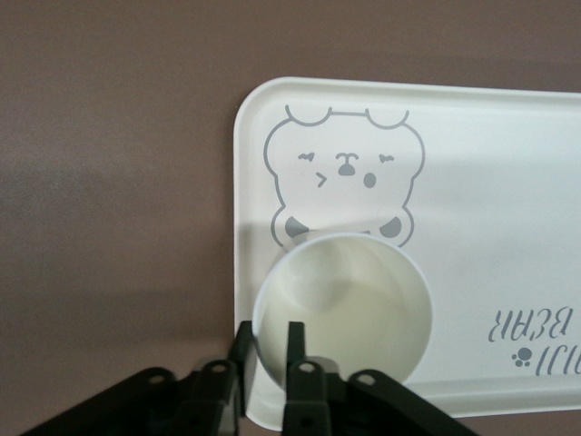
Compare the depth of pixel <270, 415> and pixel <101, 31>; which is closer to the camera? Pixel <101, 31>.
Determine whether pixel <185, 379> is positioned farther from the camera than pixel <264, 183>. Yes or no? No.
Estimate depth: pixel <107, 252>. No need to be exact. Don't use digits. Two hundred ten millimetres.
